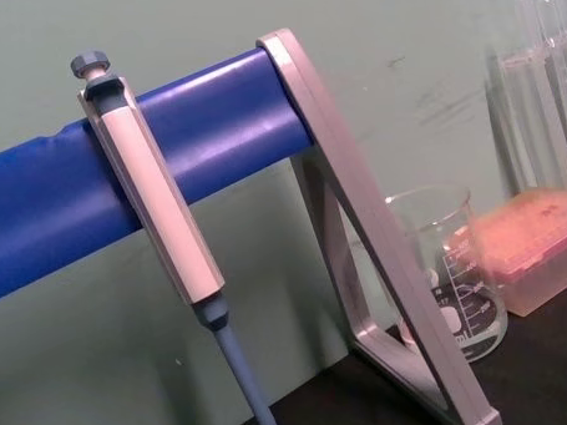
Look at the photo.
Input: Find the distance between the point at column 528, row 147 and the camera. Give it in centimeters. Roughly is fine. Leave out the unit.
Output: 55
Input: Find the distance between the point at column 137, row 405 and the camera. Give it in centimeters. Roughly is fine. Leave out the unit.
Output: 45
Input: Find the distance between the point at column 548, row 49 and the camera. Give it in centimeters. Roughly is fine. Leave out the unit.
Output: 53
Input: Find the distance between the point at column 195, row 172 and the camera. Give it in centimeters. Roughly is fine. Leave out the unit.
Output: 27
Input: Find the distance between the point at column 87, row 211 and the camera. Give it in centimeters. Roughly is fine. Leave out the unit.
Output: 26
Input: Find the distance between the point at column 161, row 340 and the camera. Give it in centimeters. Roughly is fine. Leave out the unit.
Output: 46
